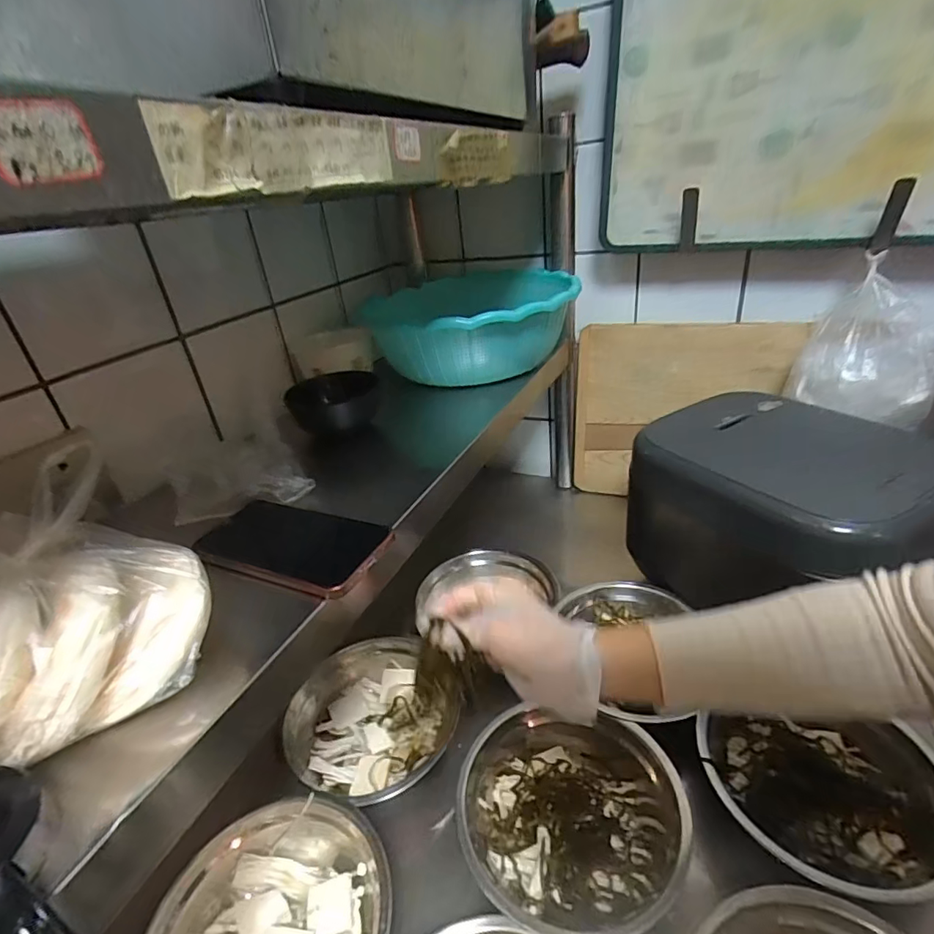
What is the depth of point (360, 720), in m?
0.52
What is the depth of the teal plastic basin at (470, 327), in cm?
70.5
